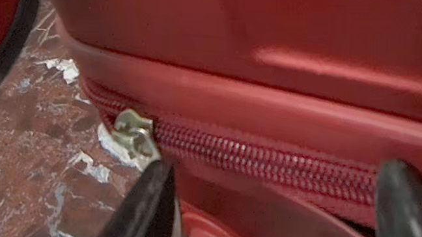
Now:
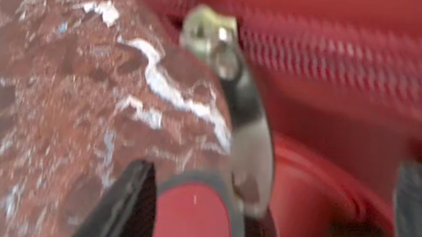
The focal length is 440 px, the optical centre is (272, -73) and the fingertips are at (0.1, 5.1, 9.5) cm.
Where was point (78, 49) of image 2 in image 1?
[37, 105]
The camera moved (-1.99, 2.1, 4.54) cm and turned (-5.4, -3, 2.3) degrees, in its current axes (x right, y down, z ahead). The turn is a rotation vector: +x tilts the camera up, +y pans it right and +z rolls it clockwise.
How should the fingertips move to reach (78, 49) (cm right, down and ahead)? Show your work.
In image 1: (37, 105)
Lens distortion: small, but non-square pixels can throw off triangulation
Depth ≈ 30.9 cm
Right of the camera ≈ -13.6 cm
Down from the camera ≈ 8.0 cm
Offset = (right, down, depth) - fingertips = (-13.6, 8.0, 30.9) - (0.1, 5.1, 9.5) = (-13.7, 2.9, 21.4) cm
Between the fingers? no
